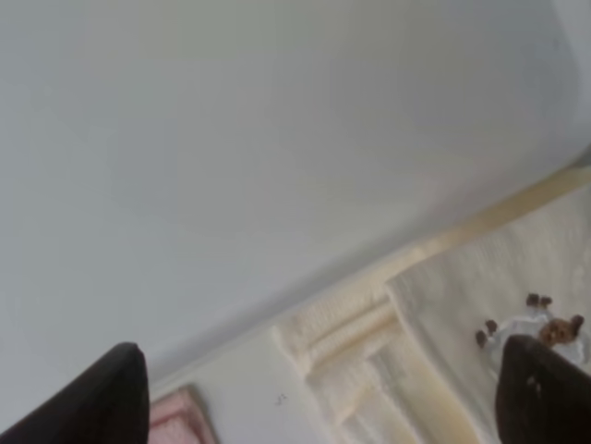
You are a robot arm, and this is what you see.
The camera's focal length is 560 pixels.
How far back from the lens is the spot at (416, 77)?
23.0 cm
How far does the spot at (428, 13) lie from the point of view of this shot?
22.8 cm
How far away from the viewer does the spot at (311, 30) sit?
22.2 cm
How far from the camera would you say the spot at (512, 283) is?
24.5 cm
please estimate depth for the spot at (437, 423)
24.8 cm
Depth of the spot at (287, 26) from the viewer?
22.1 cm
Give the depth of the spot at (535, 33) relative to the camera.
23.5 cm
